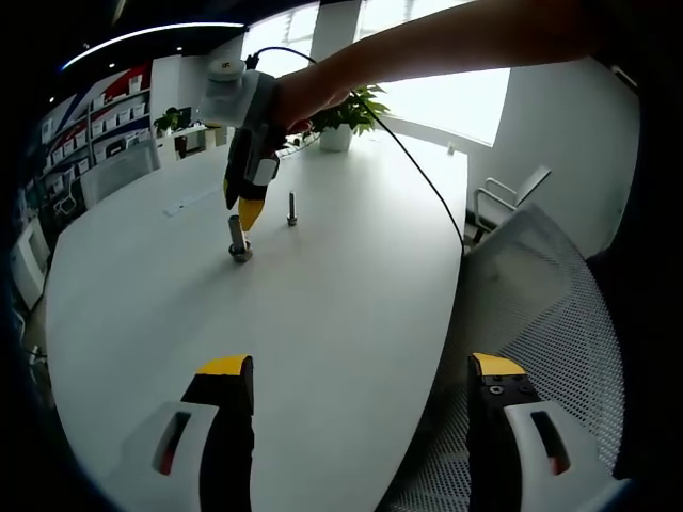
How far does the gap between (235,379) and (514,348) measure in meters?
0.25

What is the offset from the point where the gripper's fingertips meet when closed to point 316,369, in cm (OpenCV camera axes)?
(-4.1, 4.9, 8.4)

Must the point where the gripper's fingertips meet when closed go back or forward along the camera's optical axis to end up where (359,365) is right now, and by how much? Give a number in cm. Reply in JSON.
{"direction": "forward", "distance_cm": 9.4}

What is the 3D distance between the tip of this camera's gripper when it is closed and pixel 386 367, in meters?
0.11

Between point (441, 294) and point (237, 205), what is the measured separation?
0.43 meters

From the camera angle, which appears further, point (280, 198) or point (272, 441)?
point (280, 198)

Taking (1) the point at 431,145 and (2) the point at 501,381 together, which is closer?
(2) the point at 501,381

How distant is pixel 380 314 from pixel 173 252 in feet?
1.16

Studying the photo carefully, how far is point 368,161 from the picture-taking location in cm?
80.4

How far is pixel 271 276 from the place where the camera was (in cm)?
28.8

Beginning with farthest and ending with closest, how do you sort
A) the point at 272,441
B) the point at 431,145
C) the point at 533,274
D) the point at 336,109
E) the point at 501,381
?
the point at 431,145 → the point at 336,109 → the point at 533,274 → the point at 272,441 → the point at 501,381

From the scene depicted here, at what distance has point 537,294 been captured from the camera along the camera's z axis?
8.23 inches

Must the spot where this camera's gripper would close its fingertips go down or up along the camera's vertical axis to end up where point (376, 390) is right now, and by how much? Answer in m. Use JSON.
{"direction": "down", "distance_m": 0.067}

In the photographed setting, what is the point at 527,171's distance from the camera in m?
1.73

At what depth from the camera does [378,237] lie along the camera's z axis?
1.288 feet

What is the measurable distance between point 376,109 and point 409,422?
985 millimetres

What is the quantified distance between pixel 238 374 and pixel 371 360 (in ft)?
0.52

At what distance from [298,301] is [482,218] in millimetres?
1455

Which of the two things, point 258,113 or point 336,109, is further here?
point 336,109

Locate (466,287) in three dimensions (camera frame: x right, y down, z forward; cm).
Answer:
(18.4, 4.5, 33.8)

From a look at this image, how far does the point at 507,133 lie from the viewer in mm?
1654

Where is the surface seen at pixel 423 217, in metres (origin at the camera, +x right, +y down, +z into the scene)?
(0.152, -0.096, 0.482)

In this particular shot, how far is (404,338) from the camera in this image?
0.24 metres

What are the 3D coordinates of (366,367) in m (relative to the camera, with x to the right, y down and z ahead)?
(0.011, 0.108, 0.209)

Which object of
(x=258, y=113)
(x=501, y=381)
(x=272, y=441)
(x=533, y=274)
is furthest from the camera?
(x=533, y=274)

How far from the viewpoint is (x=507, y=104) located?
4.806 feet

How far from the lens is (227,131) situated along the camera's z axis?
2604mm
